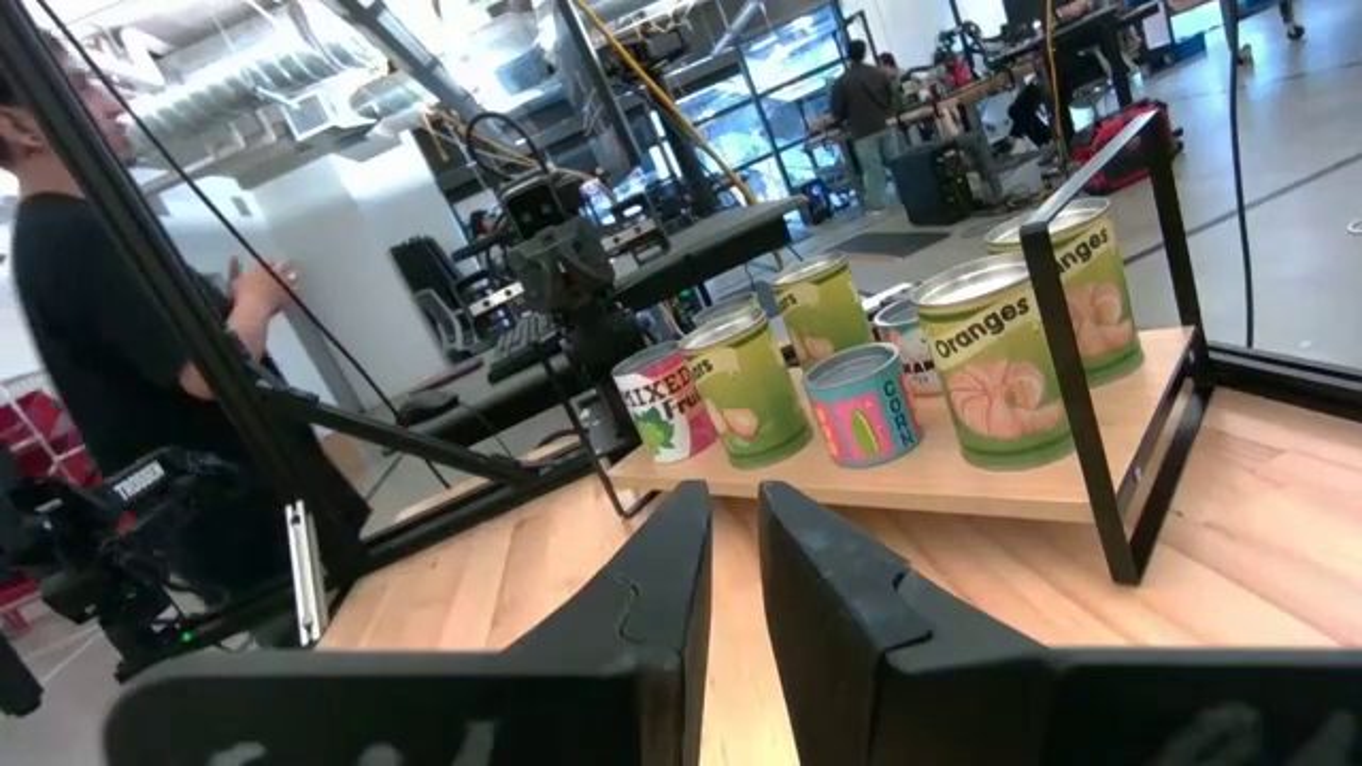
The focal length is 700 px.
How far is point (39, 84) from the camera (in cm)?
58.3
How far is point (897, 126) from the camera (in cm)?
488.3
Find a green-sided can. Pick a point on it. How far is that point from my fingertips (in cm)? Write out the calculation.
Where the fingertips would meet: at (742, 506), depth ~ 10.9 cm
Green-sided can: at (816, 288), depth ~ 55.0 cm
Forward = object depth - fingertip depth = 55.0 - 10.9 = 44.1 cm
Right of the fingertips ~ 10.1 cm
Down from the fingertips ~ -9.8 cm
Total distance = sqrt(forward**2 + right**2 + down**2) = sqrt(44.1**2 + 10.1**2 + (-9.8)**2) = 46.3 cm
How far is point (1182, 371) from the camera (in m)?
0.408
